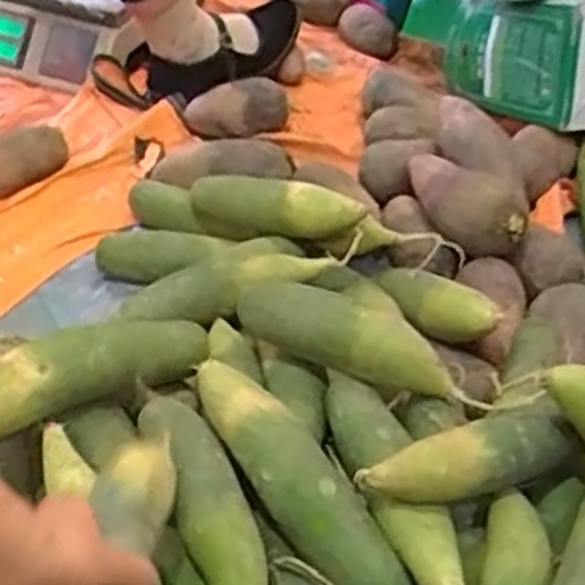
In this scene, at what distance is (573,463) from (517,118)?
61.6 cm

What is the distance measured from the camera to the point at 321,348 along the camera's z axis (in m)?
0.754

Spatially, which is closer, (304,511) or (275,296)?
(304,511)

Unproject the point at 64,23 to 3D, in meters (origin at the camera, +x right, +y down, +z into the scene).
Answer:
(-0.325, -0.381, 1.377)

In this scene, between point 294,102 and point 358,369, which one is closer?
point 358,369

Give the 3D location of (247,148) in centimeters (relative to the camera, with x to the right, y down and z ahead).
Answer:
(-5.3, -16.6, 111.3)

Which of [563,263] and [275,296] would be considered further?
[563,263]

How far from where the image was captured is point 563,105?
1142 millimetres

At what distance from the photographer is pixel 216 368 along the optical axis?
720 millimetres

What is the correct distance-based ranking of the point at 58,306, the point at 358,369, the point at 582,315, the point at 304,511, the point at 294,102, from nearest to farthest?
the point at 304,511
the point at 358,369
the point at 582,315
the point at 58,306
the point at 294,102

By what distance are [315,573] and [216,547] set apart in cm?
7.3

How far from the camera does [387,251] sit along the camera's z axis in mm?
1023

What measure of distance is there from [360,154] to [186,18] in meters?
0.328

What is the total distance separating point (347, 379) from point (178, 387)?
0.471ft

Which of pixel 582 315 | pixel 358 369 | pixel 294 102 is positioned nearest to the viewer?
pixel 358 369

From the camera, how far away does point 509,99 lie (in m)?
1.202

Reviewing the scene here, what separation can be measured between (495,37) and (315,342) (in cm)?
65.0

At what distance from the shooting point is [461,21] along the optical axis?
4.357ft

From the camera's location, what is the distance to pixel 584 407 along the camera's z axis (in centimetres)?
62.9

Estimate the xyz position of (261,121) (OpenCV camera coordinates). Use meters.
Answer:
(-0.041, -0.222, 1.257)

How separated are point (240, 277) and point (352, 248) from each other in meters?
0.118

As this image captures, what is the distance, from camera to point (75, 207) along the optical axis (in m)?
1.135

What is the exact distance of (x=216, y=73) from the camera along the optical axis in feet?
4.330
